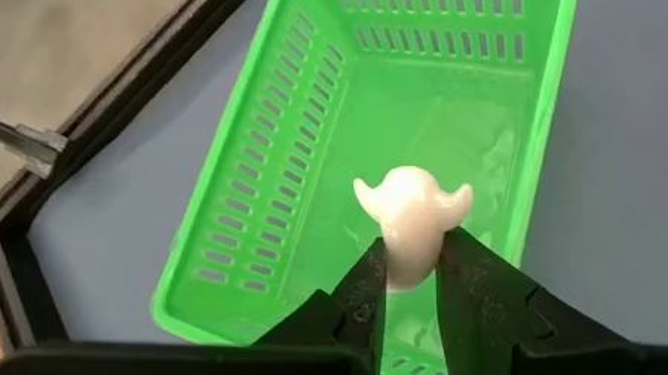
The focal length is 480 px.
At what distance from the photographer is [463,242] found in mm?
95

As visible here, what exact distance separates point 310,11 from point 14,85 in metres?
2.034

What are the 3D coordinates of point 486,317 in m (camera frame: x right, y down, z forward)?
(0.022, 0.018, 0.068)

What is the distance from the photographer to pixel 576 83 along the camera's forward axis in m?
0.191

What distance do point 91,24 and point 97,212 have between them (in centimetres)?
175.4

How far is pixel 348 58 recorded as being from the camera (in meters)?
0.229

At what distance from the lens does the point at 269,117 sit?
7.78 inches

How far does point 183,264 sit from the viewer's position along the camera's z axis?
0.171m

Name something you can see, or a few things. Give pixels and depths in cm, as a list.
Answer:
- small white trinket (411,214): 10.2 cm
- green tray (313,163): 22.2 cm

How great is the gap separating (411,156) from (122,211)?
0.546ft

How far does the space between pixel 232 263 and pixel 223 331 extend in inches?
1.22

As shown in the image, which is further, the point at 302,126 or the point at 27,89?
the point at 27,89

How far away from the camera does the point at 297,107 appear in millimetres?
210

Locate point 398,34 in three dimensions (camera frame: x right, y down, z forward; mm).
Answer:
(28, -67, 208)

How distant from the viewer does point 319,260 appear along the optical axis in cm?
21.1

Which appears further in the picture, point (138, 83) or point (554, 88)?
point (138, 83)

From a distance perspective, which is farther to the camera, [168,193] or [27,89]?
[27,89]

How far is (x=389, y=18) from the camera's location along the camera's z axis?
0.655 feet
